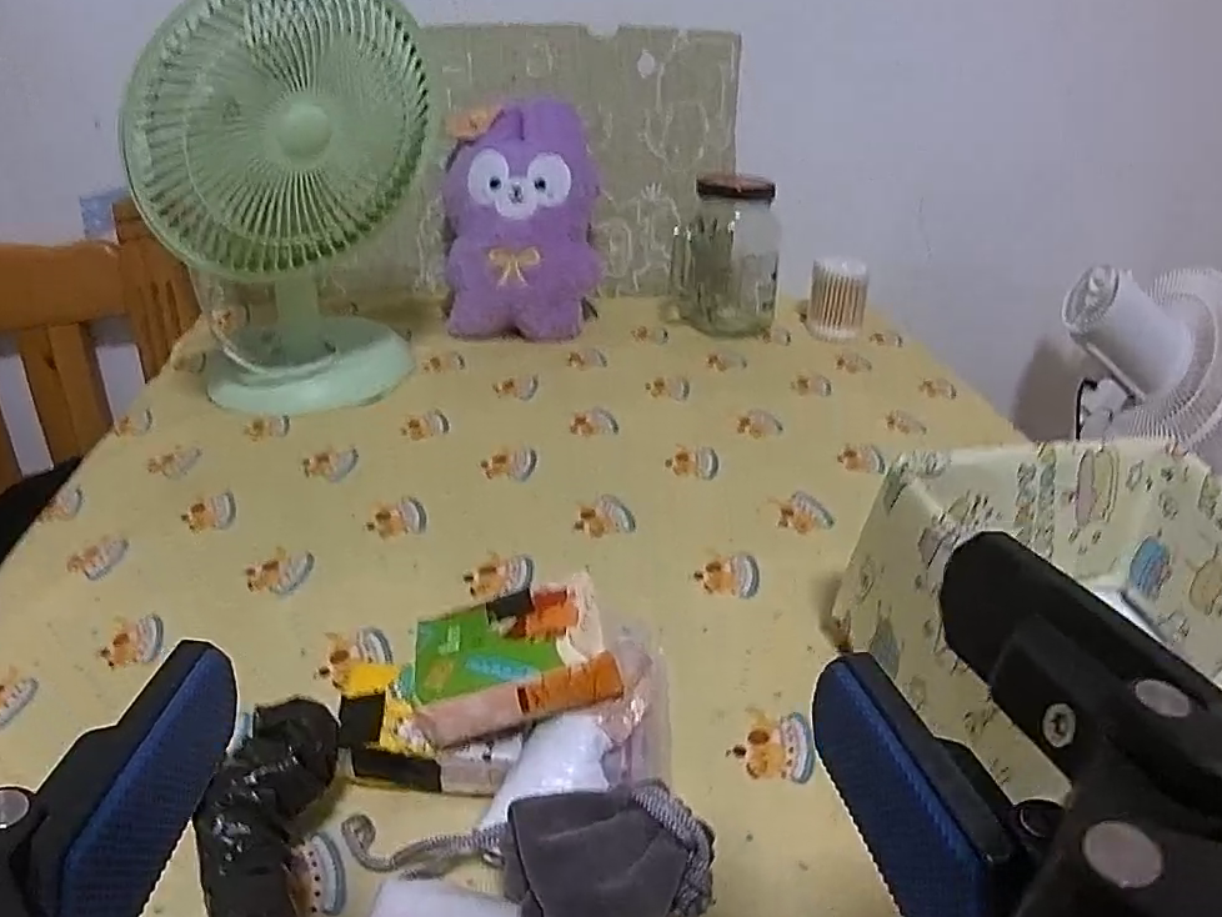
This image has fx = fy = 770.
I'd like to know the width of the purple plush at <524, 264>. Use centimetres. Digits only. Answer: 12.7
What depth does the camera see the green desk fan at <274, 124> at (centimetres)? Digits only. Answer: 42.5
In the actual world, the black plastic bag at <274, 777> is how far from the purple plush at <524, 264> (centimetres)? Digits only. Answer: 50.7
